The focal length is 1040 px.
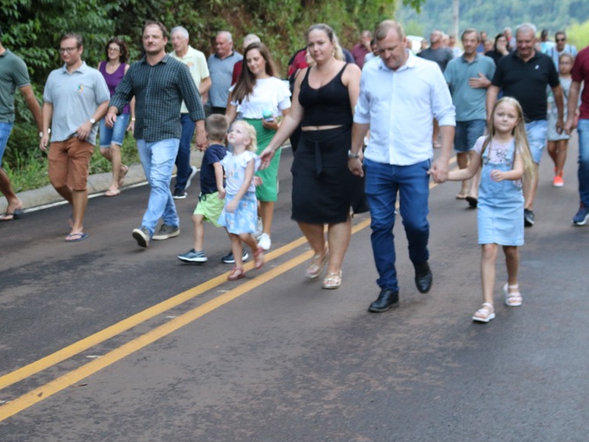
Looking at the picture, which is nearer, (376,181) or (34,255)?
(376,181)

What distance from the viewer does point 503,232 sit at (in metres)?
7.16

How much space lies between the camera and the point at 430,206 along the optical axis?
1208 centimetres

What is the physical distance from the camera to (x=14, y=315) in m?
7.02

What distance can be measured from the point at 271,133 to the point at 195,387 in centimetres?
443

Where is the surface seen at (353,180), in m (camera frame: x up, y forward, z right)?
(0.30, 7.72, 0.44)

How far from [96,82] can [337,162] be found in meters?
3.59

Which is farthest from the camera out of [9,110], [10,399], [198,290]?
[9,110]

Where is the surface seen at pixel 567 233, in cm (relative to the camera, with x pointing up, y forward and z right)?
(-12, 1034, 268)

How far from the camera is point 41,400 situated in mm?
5340

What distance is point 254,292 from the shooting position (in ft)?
25.4

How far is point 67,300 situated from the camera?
748 cm

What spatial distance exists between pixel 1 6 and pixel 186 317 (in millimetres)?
9155

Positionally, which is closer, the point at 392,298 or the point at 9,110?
the point at 392,298

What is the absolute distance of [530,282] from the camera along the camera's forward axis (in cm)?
817

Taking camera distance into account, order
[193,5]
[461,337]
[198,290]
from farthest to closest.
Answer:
[193,5] → [198,290] → [461,337]

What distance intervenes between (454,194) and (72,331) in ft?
24.2

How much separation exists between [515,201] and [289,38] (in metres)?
22.9

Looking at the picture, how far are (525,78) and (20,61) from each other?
534 centimetres

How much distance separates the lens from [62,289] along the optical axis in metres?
7.80

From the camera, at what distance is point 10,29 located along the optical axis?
48.0 feet

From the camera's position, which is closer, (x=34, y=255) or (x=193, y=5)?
(x=34, y=255)

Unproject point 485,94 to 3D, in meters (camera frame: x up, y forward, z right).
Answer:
(1.48, 12.24, 2.24)
